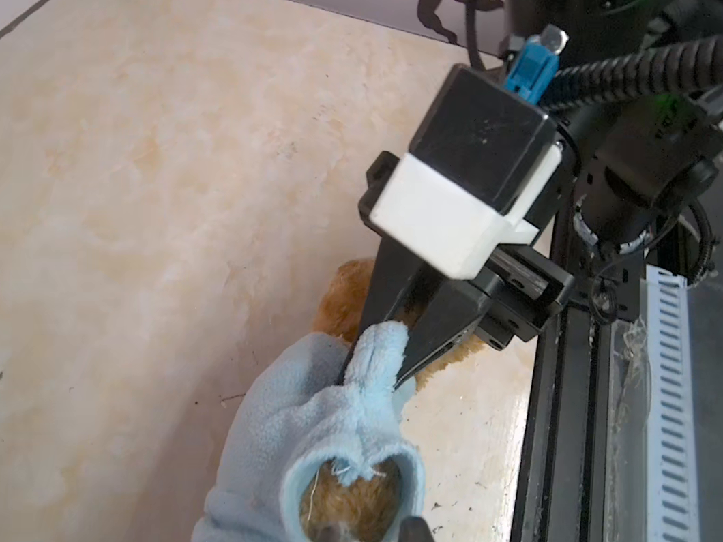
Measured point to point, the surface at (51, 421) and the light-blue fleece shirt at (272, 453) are 260 millimeters apart.
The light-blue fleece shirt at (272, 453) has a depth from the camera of 186 millimeters.
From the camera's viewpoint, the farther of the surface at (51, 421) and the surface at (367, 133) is the surface at (367, 133).
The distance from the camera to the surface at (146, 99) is 545 millimeters.
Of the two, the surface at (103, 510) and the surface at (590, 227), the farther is the surface at (590, 227).
